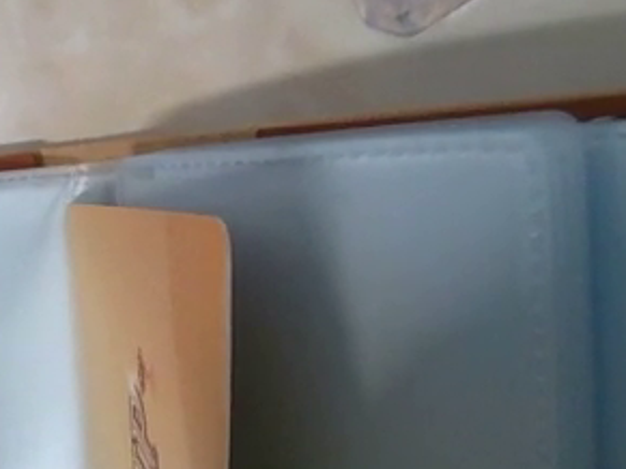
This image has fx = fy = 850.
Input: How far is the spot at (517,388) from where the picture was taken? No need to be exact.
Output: 8 cm
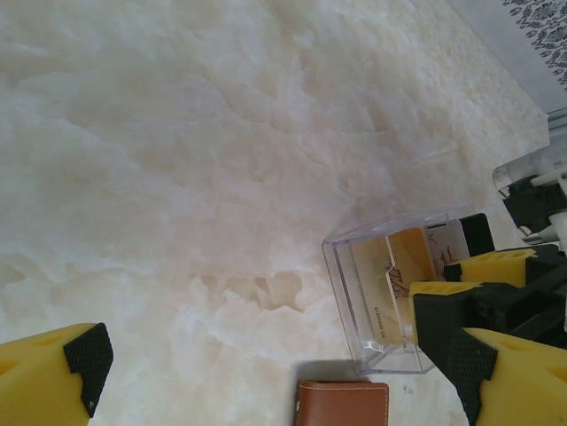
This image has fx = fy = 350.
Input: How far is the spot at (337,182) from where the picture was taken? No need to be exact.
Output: 29 cm
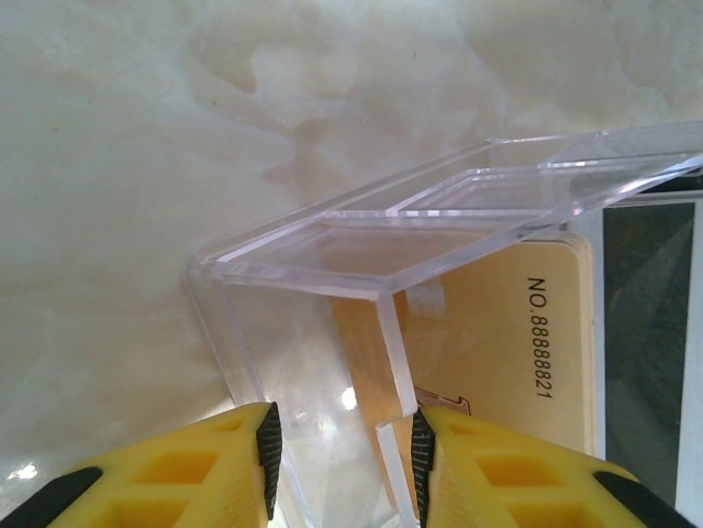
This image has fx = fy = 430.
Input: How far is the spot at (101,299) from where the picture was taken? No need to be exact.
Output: 8 cm
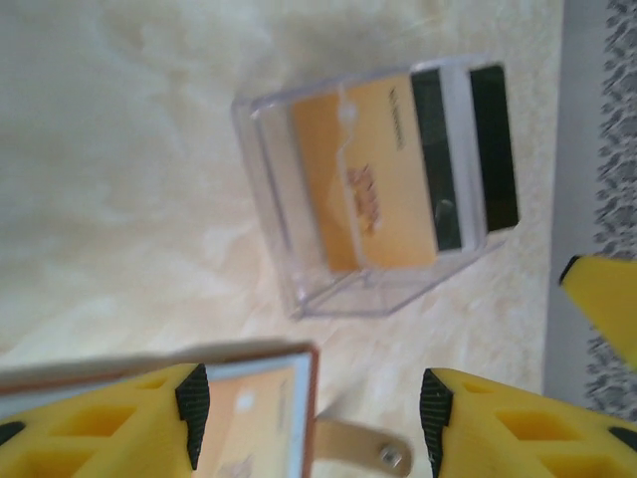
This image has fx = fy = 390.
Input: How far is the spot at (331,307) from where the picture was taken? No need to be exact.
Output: 22 cm
